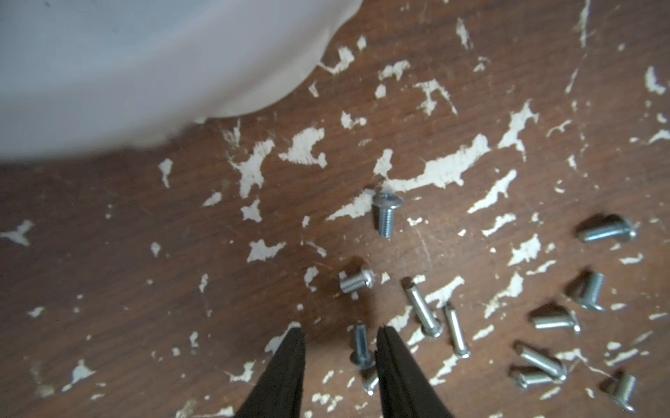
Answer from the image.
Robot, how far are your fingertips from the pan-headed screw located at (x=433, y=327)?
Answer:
4.0 centimetres
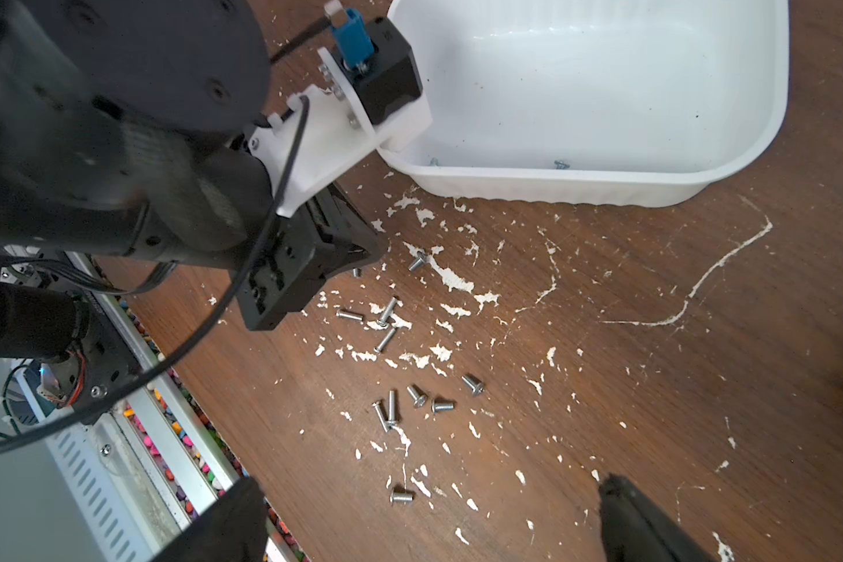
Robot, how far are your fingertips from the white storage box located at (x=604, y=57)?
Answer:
32.5 centimetres
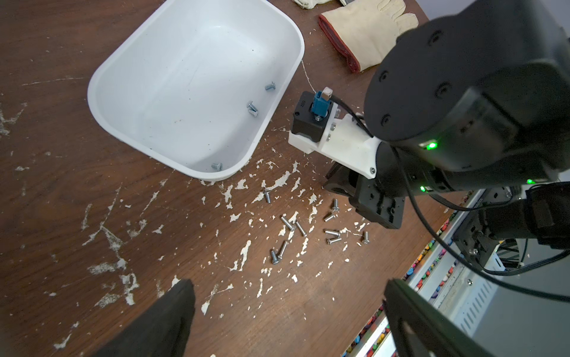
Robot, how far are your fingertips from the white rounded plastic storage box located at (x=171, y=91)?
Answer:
27.7 centimetres
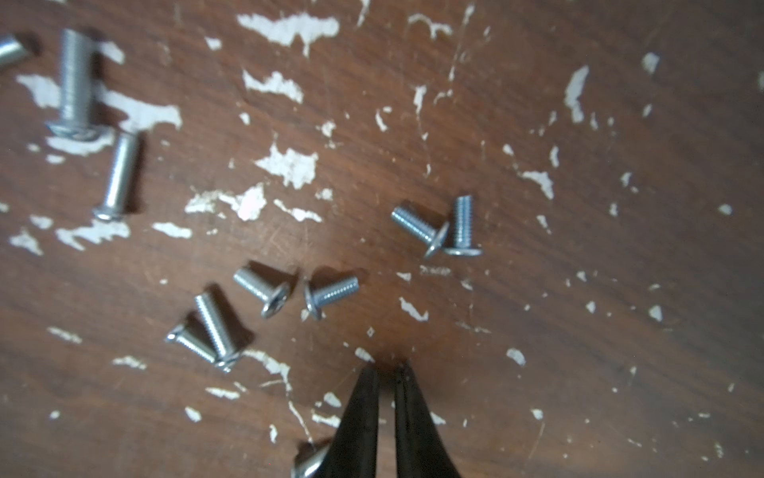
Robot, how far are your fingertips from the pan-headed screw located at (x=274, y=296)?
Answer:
5.0 centimetres
